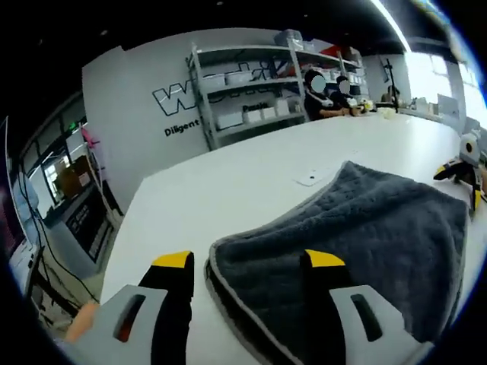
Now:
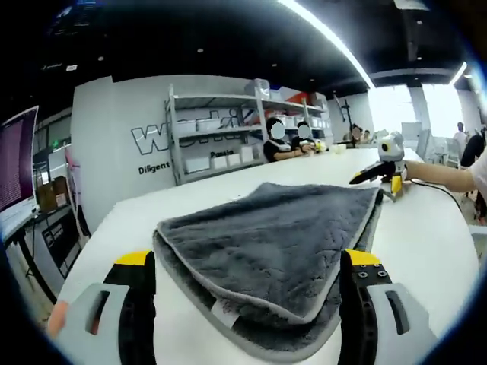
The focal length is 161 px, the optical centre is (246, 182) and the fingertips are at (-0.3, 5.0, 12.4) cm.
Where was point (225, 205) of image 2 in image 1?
[319, 217]
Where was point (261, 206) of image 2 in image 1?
[366, 218]
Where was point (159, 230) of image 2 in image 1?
[212, 261]
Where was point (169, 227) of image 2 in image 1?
[228, 258]
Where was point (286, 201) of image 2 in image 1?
[392, 209]
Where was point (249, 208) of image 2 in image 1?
[353, 222]
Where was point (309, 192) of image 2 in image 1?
[411, 193]
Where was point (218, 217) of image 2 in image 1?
[312, 242]
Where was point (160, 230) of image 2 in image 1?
[214, 263]
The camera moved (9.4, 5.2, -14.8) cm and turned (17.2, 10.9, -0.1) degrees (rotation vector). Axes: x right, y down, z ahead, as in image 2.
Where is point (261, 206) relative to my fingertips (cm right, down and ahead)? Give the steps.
In image 1: (366, 218)
Lens distortion: too large to triangulate
Depth by eye ≈ 31.5 cm
Right of the camera = (x - centre x) * depth / focal length = (261 - 246) * 31.5 / 161 = 2.9 cm
Down from the camera = (y - centre y) * depth / focal length = (206 - 182) * 31.5 / 161 = 4.7 cm
Offset = (right, down, depth) - fingertips = (2.9, 4.7, 31.5) - (-0.3, 5.0, 12.4) = (3.2, -0.3, 19.1) cm
Between the fingers? no
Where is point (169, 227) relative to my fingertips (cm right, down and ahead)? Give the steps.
In image 1: (228, 258)
Lens distortion: significant, but it mostly cancels in the depth
With the camera's turn undone = (228, 258) rotated by (-17.2, -10.9, 0.1) degrees = (187, 335)
Disparity in y = 335 - 227 = 108 px
Pixels from centre = 335 - 182 = 153 px
Depth = (focal length * move down - pixels from centre * move ahead) / disparity = (161 * 5.2 - 153 * (-14.8)) / 108 = (837.2 - (-2264.4)) / 108 = 3101.6 / 108 = 28.7 cm
Right of the camera ≈ -15.4 cm
Down from the camera ≈ 9.1 cm
Offset = (right, down, depth) - fingertips = (-15.4, 9.1, 28.7) - (-0.3, 5.0, 12.4) = (-15.1, 4.1, 16.3) cm
Between the fingers? no
